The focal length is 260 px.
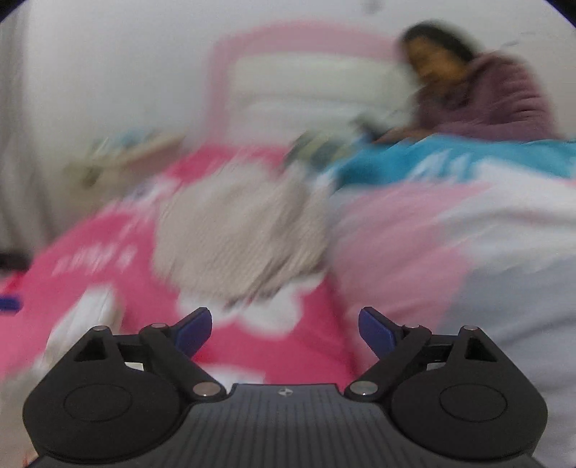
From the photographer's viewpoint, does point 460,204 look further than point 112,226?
No

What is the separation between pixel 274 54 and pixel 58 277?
98.0 cm

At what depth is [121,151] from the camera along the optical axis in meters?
0.868

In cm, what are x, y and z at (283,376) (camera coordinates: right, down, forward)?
(-0.4, 13.1, 25.9)

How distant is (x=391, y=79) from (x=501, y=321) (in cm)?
94.4

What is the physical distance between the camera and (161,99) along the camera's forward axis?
1029mm

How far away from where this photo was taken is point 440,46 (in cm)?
42.0

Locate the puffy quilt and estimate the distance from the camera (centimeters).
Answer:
(450, 252), 13.3 centimeters

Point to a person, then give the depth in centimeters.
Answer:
(479, 90), 39.4 centimeters

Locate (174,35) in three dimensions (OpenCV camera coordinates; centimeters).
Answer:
(-50.8, -96.5, 84.8)

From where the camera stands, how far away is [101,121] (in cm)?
104.6

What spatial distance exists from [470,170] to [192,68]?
1.191m

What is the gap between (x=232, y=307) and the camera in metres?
0.345

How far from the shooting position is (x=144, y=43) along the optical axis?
2.881 ft

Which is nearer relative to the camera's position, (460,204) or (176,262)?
(460,204)

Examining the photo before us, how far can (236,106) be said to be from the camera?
0.946 meters

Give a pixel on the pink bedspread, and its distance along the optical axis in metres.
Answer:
[108,252], 0.423 metres

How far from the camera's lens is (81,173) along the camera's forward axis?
908 mm

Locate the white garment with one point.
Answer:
(83,324)

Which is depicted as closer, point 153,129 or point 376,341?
point 376,341

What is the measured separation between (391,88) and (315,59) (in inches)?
11.50
